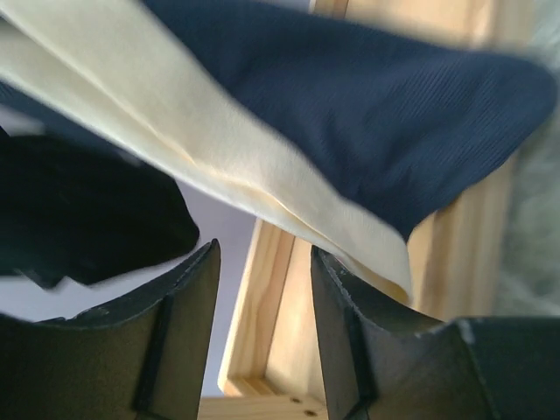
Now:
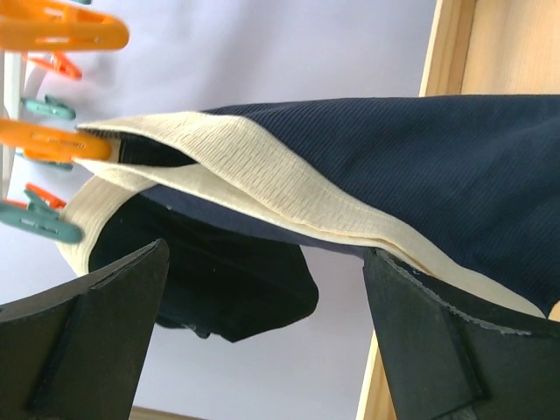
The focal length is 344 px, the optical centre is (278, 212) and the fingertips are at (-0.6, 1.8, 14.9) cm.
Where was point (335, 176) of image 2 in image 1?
[229, 79]
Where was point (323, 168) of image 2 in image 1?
[214, 66]
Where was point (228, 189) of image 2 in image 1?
[71, 83]
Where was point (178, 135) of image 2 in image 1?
out of view
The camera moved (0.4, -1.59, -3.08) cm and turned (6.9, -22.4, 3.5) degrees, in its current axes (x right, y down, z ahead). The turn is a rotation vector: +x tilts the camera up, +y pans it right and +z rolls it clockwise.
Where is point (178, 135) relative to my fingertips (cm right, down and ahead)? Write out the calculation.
Match in image 1: out of view, so can't triangulate
Depth ≈ 17.3 cm
Right of the camera = (x − centre x) × depth ÷ focal length = (178 − 278) × 17.3 ÷ 344 = -5.0 cm
Down from the camera = (y − centre y) × depth ÷ focal length = (135 − 212) × 17.3 ÷ 344 = -3.9 cm
From the fingertips = (right, down, depth) − fingertips = (-5.0, -3.9, 17.3) − (-0.6, 1.8, 14.9) = (-4.4, -5.7, 2.4) cm
Would the fingertips close on that exact spot? no
